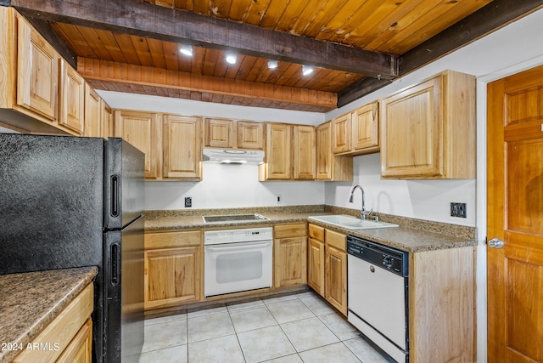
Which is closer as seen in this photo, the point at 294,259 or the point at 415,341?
the point at 415,341

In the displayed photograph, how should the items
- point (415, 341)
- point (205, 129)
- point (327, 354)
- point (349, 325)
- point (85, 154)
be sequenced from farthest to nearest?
point (205, 129) > point (349, 325) > point (327, 354) > point (415, 341) > point (85, 154)

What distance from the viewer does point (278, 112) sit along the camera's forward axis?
3662 millimetres

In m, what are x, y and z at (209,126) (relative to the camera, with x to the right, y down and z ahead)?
(-0.73, -0.66, 3.02)

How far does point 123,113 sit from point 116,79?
346 mm

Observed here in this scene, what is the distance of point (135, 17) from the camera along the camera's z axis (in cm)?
171

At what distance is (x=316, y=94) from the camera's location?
3395mm

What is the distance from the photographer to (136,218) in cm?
190

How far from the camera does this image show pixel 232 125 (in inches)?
122

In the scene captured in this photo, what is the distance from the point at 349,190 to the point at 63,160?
2.94m

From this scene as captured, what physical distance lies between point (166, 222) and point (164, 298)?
2.55ft

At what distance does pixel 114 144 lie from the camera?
148cm

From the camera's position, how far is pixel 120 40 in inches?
85.1

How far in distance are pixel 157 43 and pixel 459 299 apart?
3.15m

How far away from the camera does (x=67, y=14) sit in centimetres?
160

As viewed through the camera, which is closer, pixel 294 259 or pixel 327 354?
pixel 327 354

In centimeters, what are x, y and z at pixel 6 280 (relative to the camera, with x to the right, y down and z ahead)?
(-125, 46, 120)

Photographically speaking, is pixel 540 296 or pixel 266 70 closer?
pixel 540 296

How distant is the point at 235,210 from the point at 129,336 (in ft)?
6.39

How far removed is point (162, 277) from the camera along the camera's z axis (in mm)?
2592

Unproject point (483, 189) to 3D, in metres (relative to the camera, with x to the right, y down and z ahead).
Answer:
(1.55, 0.06, 1.85)

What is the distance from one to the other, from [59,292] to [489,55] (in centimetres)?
291

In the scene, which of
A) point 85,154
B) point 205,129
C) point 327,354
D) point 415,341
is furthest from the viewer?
point 205,129
